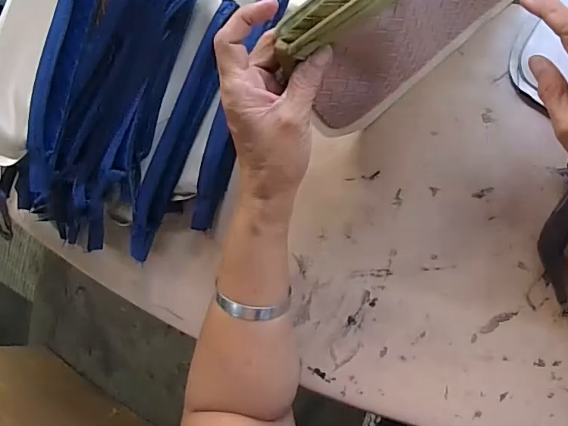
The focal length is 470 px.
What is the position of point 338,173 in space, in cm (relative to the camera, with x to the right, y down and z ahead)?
(4.2, -3.0, 35.7)

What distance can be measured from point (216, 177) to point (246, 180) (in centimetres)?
8.2

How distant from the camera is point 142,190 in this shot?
36.6 centimetres

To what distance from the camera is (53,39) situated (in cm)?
28.9

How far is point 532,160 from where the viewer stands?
0.984 feet

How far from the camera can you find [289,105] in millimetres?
266

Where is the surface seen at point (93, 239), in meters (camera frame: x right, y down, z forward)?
(-0.169, 0.028, 0.390)

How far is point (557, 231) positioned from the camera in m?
0.275

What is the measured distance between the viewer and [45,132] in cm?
30.1

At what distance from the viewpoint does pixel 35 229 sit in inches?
19.79

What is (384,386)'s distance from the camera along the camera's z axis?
0.324m

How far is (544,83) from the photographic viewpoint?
0.222 m

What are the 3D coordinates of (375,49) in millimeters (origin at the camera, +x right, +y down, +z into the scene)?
(56, -102, 274)
